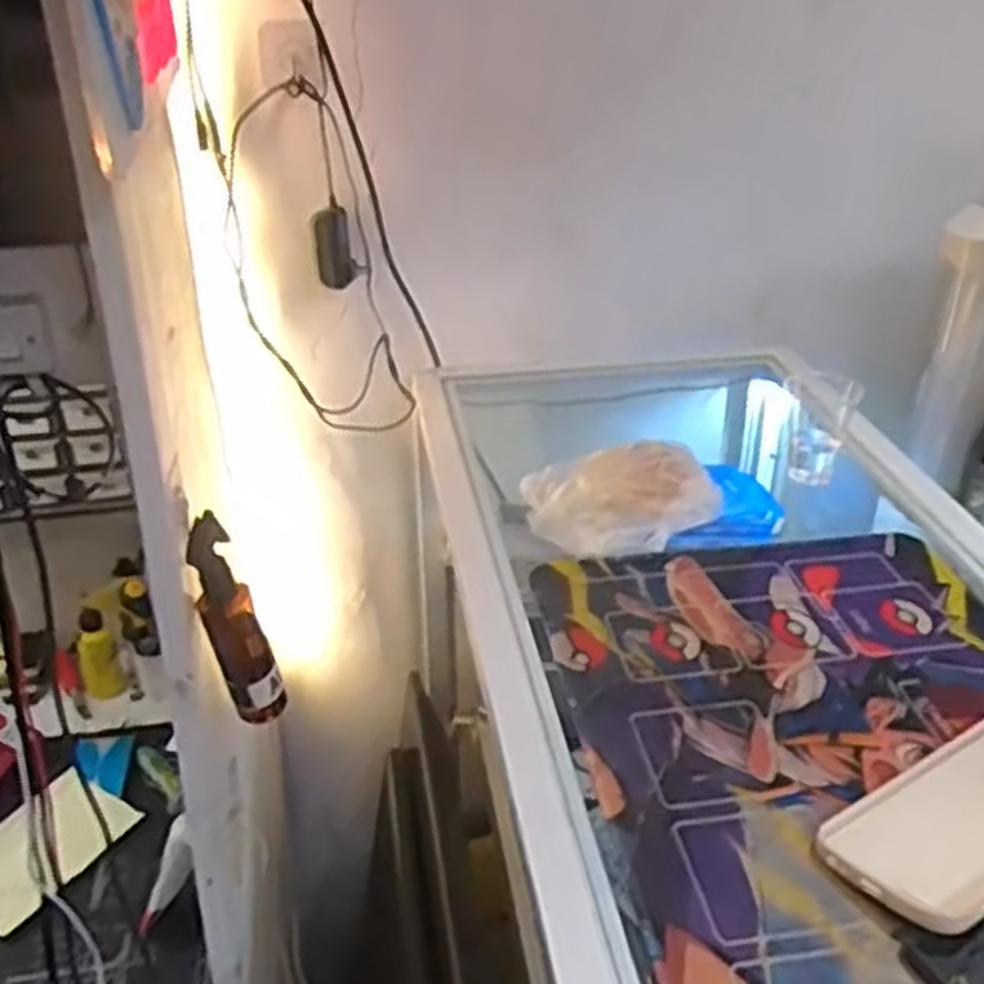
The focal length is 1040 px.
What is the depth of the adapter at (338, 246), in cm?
98.5
